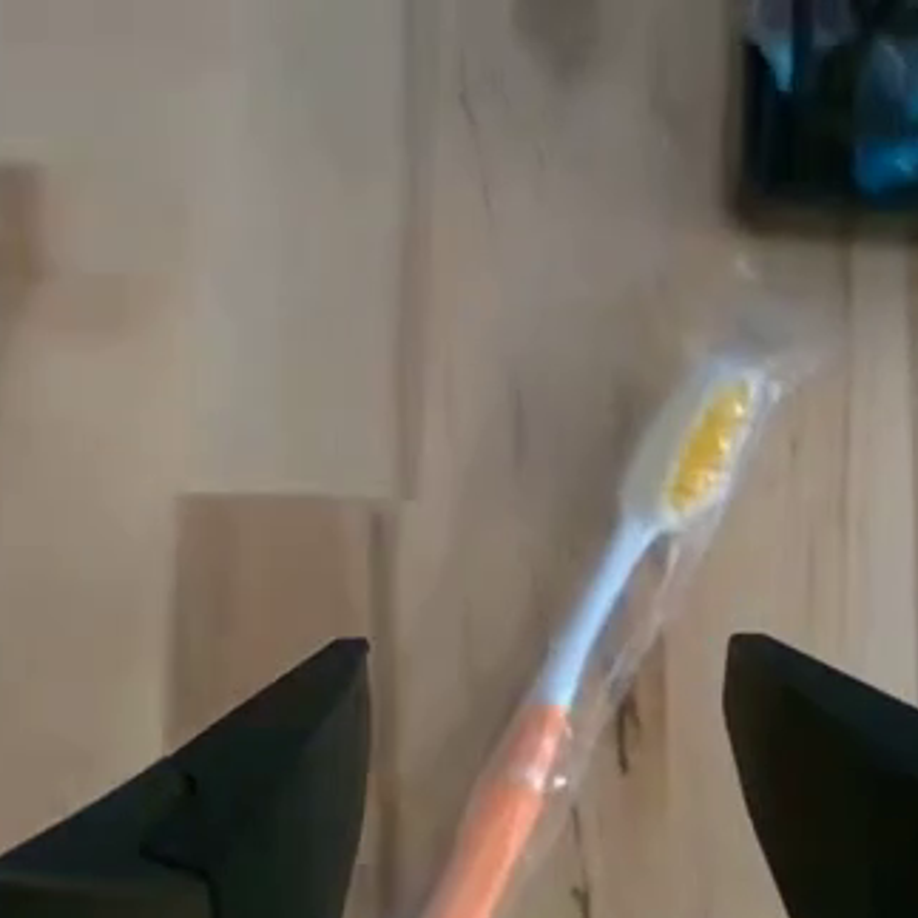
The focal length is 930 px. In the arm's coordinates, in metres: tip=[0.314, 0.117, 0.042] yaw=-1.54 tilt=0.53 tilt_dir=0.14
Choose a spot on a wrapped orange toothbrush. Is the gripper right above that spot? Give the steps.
Wrapped orange toothbrush: pixel (606, 615)
Where the gripper would land: (556, 666)
Error right in the picture ≈ 0.008 m
Error up in the picture ≈ 0.010 m
Picture right, in the arm's axes = (cos(yaw), sin(yaw)) = (cos(-1.54), sin(-1.54)) = (0.031, -1.000)
Picture up, in the arm's axes = (-sin(yaw), cos(yaw)) = (1.000, 0.031)
Move = error right · picture right + error up · picture up = 0.008 · (0.031, -1.000) + 0.010 · (1.000, 0.031) = (0.010, -0.008) m
Target = tip + move = (0.314, 0.117) + (0.010, -0.008) = (0.324, 0.109) m
Distance to move = √(0.010² + (-0.008)²) = 0.013 m
Lined up (within 0.02 m)? 0.013 < 0.02, so yes
